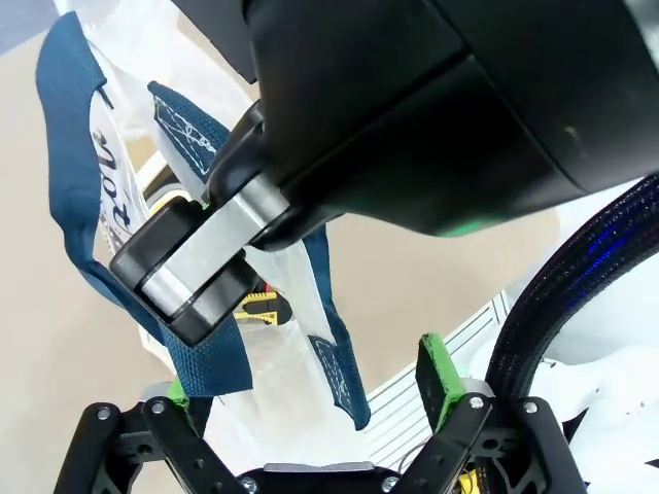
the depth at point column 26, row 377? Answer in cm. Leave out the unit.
30
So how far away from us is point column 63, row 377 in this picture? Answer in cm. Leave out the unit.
32
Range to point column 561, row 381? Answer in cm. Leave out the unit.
55
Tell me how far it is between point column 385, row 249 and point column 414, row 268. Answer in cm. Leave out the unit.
5
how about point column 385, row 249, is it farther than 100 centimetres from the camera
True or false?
False.
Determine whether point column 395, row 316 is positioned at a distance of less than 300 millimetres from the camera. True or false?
False.
